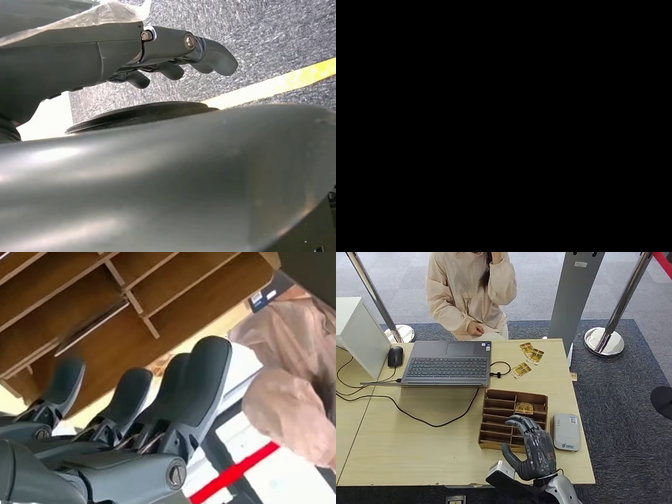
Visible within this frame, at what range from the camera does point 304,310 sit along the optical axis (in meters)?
0.852

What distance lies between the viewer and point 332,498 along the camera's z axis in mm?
3244

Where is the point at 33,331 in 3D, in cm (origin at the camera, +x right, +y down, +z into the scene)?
(-8.9, -3.0, 26.2)

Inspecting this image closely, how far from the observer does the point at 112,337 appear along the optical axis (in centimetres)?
30.3

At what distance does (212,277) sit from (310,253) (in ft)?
0.231

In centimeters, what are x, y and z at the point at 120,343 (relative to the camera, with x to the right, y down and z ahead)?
(-3.5, -2.5, 30.0)

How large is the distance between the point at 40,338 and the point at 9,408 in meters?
0.278

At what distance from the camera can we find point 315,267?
0.280 m

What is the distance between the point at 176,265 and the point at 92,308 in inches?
2.60

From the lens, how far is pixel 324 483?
10.800 ft

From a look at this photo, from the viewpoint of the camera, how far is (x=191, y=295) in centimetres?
29.9

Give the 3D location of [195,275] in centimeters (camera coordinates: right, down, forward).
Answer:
(1.8, -6.9, 27.4)

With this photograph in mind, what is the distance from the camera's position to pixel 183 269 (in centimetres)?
27.7

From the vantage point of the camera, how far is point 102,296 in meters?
0.261

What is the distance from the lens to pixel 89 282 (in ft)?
0.871
